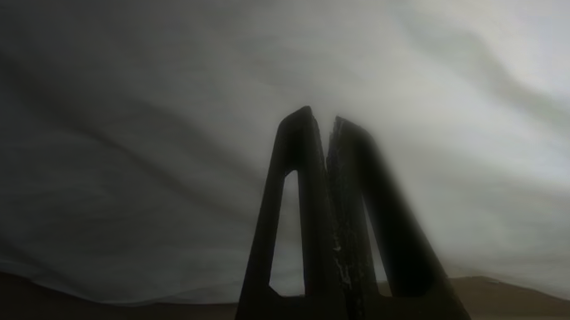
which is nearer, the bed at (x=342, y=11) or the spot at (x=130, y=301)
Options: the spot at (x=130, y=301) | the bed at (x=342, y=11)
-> the bed at (x=342, y=11)
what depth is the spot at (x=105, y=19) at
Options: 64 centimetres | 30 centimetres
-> 30 centimetres
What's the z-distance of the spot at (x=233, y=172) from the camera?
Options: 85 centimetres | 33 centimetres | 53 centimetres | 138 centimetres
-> 33 centimetres
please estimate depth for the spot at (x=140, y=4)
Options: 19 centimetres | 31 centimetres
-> 31 centimetres
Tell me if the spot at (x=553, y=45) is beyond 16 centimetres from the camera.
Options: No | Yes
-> Yes
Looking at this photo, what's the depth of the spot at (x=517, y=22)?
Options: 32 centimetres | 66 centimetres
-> 32 centimetres
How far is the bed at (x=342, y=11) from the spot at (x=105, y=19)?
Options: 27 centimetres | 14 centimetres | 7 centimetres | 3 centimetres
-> 14 centimetres
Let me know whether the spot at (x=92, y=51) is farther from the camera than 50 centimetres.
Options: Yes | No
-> No
